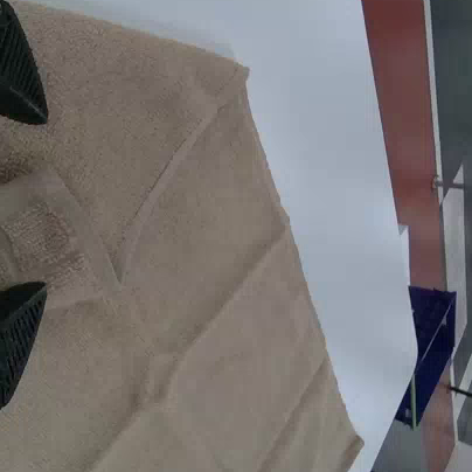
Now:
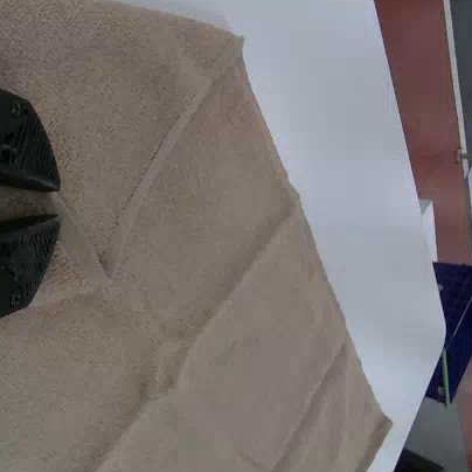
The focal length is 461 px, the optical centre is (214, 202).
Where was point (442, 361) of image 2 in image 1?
[411, 384]
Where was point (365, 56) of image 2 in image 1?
[356, 89]
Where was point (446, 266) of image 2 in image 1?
[419, 291]
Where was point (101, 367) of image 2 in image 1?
[97, 376]
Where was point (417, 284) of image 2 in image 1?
[393, 308]
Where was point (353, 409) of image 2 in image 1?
[328, 427]
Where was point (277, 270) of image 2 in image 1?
[265, 289]
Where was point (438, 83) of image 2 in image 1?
[418, 112]
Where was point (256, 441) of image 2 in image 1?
[236, 454]
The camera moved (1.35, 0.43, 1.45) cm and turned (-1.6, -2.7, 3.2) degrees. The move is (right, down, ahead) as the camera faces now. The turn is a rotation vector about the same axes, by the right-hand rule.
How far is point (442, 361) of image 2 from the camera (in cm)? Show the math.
In image 1: (411, 384)
Lens distortion: small
With the camera's turn undone = (411, 384) rotated by (1.6, 2.7, -3.2) degrees = (445, 361)
Disparity in x = 445 - 442 = 3 px, too small to triangulate
Depth by eye ~ 185.6 cm
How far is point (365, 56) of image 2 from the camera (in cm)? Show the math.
In image 1: (356, 89)
Lens distortion: small
With the camera's turn undone = (356, 89) rotated by (1.6, 2.7, -3.2) degrees = (374, 65)
Disparity in x = 374 - 365 = 9 px, too small to triangulate
Depth by eye ~ 42.4 cm
